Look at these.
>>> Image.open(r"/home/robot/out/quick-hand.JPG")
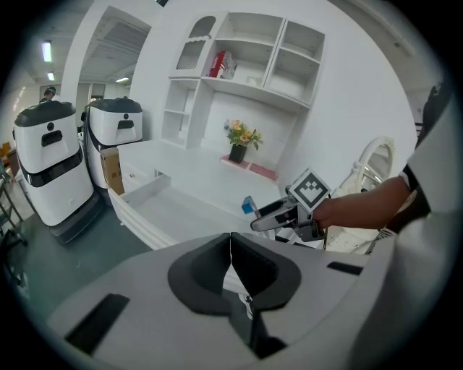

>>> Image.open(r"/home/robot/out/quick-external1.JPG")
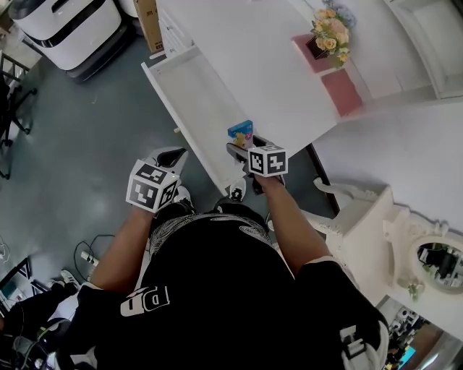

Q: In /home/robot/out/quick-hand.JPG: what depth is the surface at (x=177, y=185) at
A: 22.1 inches
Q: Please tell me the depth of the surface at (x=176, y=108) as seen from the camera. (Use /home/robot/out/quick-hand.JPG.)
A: 31.6 inches
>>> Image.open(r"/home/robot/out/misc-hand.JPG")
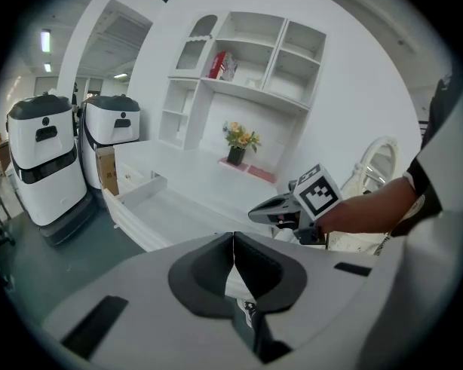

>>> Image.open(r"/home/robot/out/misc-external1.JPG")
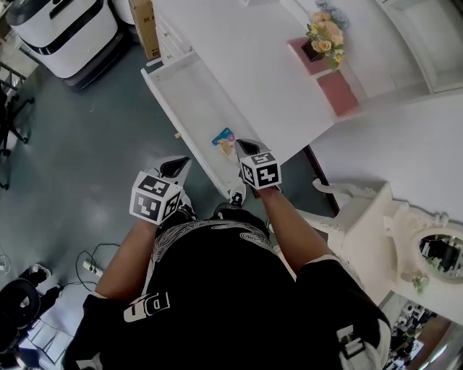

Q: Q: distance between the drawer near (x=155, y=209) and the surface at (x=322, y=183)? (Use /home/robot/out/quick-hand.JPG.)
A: 22.0 inches
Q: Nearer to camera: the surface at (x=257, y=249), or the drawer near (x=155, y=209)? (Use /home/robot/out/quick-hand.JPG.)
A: The surface at (x=257, y=249)
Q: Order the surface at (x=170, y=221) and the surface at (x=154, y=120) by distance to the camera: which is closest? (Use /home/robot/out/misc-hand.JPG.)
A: The surface at (x=170, y=221)
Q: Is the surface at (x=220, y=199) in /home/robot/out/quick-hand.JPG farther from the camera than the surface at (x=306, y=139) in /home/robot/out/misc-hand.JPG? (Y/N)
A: N
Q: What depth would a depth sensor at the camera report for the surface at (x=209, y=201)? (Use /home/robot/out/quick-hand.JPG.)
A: 21.3 inches
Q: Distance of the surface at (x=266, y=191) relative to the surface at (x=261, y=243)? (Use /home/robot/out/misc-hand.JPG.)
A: 23.1 inches
